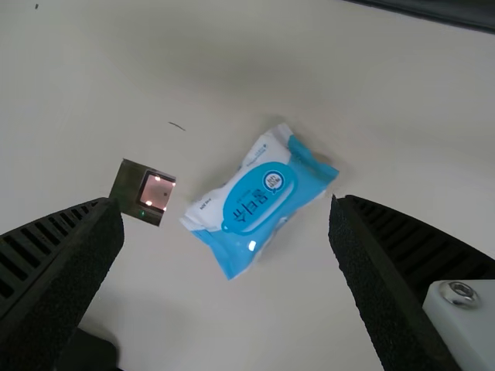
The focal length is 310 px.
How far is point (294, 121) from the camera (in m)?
0.34
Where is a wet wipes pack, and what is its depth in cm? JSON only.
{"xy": [259, 197], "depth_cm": 27.8}
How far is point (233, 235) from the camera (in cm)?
27.8
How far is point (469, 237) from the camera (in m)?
0.31
